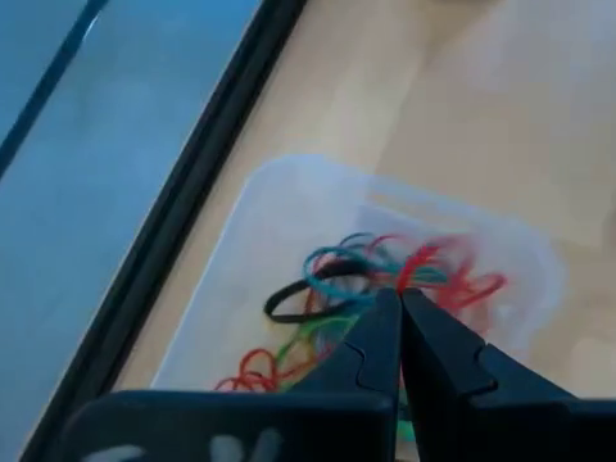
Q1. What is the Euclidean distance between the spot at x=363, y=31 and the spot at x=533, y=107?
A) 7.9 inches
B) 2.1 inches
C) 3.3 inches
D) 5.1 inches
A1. D

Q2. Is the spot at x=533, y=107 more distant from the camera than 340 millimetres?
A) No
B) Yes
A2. A

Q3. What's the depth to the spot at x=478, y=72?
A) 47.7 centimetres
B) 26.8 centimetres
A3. B

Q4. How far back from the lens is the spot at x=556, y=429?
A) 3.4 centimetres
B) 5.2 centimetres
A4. A

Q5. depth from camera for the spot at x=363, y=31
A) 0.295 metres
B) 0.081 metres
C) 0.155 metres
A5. A

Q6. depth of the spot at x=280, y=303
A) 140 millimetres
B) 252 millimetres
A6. B

